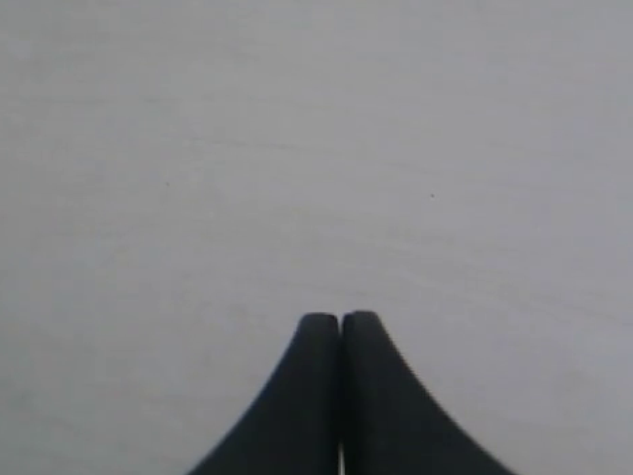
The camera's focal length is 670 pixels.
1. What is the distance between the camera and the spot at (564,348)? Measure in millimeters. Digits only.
288
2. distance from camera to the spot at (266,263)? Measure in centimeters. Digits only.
28.7
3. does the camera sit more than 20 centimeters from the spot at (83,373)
Yes
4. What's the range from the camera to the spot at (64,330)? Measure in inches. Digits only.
11.4
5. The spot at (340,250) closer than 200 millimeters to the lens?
No
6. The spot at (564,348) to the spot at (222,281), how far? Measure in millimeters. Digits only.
148
